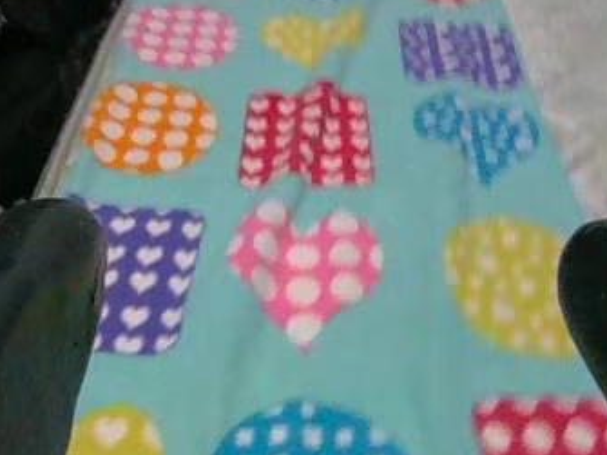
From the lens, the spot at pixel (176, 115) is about 68.2 cm away.
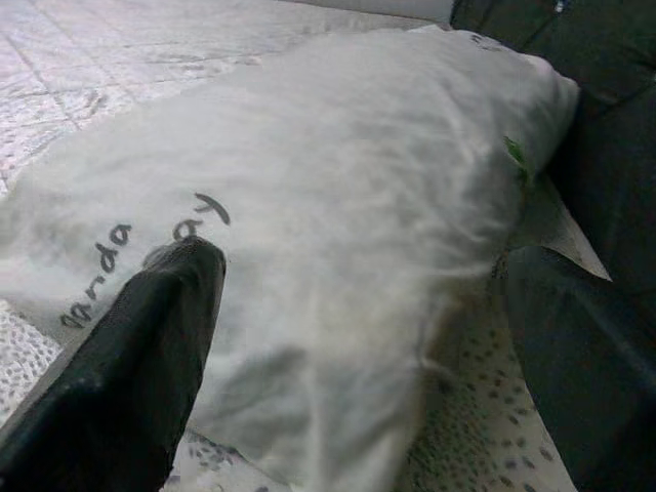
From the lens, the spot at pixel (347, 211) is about 24.1 cm away.
